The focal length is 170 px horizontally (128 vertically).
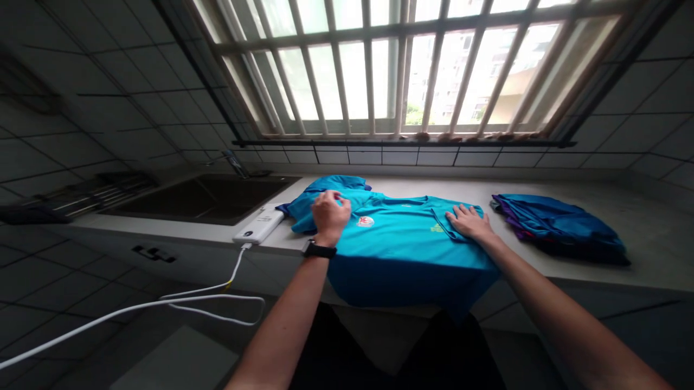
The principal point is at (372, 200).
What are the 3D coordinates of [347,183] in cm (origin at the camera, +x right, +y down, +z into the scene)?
(-8.4, -7.5, 56.4)

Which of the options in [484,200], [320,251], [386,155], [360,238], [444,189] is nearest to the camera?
[320,251]

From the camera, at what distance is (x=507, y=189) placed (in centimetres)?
62.4

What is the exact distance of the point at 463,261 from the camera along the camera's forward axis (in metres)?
0.356

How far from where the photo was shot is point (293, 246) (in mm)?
412

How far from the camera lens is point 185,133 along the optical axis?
799 millimetres

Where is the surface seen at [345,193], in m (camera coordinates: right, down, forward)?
(-0.083, -0.026, 0.511)

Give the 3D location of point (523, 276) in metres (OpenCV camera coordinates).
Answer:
(0.247, 0.166, 0.280)

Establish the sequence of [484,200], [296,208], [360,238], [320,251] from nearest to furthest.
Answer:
1. [320,251]
2. [360,238]
3. [296,208]
4. [484,200]

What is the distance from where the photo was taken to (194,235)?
0.494 m

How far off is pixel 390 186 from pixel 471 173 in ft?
1.176

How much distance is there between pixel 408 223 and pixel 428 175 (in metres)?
0.419

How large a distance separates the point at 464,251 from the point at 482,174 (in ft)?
1.743

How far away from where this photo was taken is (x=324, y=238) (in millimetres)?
315

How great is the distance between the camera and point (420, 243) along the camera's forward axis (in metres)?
0.404

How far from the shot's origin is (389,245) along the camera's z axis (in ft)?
1.312

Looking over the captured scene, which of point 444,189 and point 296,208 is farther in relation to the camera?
point 444,189

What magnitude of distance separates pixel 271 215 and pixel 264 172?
47.0 centimetres

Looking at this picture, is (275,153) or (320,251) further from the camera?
(275,153)

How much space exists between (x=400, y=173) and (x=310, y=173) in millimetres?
430

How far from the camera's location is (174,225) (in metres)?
0.510

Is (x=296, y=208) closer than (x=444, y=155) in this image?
Yes

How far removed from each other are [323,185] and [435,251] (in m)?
0.404
